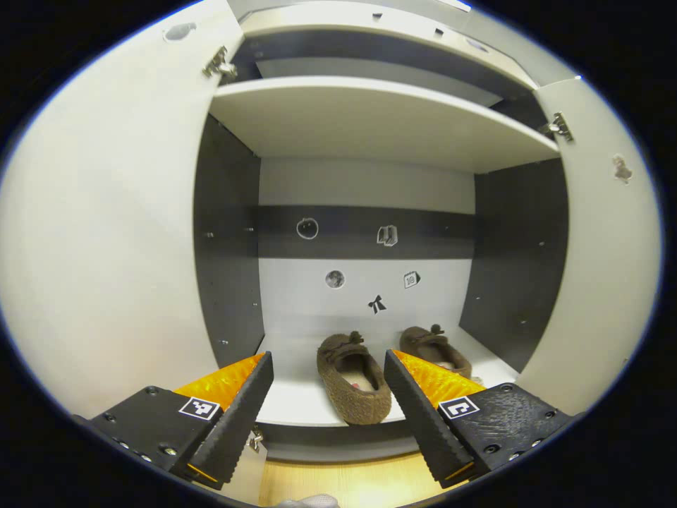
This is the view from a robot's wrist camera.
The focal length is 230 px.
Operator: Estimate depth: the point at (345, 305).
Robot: ~0.467m.
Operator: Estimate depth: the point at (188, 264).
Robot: ~0.159m.
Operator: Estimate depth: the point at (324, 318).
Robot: ~0.468m.
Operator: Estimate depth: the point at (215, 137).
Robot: ~0.198m.
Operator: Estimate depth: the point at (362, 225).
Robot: ~0.442m.
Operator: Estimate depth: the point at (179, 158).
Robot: ~0.128m.
